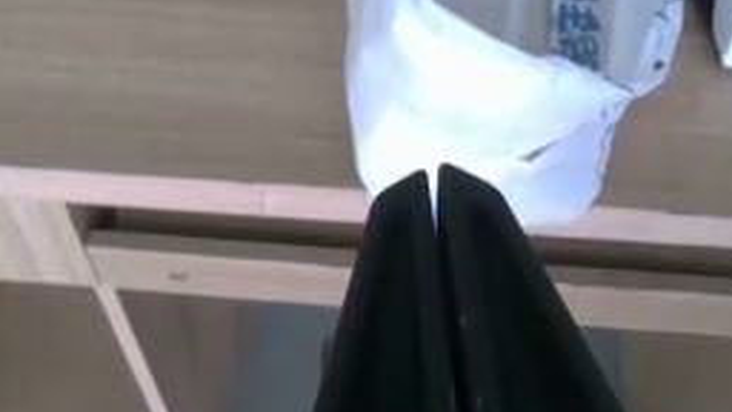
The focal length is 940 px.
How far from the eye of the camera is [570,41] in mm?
552

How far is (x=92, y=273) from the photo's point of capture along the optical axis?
2.058 feet

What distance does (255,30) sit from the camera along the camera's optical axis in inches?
22.45

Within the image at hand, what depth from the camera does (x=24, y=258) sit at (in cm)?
61.3

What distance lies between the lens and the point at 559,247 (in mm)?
603

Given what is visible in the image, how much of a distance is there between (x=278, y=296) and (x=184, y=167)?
0.474ft

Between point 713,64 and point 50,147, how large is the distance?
15.14 inches

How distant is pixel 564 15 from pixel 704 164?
4.86 inches

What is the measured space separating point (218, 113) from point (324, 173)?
0.243 ft

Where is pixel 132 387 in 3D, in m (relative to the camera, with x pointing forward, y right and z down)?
(1.104, -0.279, 0.217)

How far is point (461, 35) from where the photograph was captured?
1.308 feet

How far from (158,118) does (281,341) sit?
789mm

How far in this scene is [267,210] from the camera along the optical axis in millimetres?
516

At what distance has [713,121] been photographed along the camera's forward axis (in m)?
0.53

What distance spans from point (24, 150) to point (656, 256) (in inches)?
15.41

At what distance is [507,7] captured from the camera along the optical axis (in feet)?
1.89

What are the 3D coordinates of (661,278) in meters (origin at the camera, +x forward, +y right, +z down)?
(0.599, 0.188, 0.047)

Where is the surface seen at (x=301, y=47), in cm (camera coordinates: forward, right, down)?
(56.3, -3.9, -9.4)
